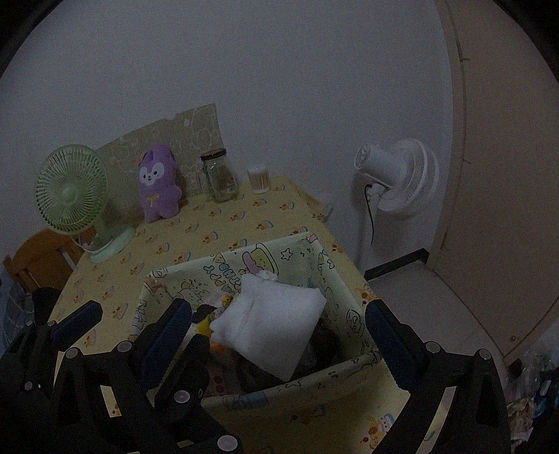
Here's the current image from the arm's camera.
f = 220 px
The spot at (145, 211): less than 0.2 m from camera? no
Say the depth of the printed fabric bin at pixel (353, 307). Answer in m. 0.148 m or so.
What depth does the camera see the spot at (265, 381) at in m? 0.160 m or so.
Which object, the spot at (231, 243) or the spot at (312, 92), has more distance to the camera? The more distant is the spot at (312, 92).
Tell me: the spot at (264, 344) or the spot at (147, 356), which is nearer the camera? The closer one is the spot at (147, 356).
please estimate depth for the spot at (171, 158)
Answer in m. Looks like 0.536 m.
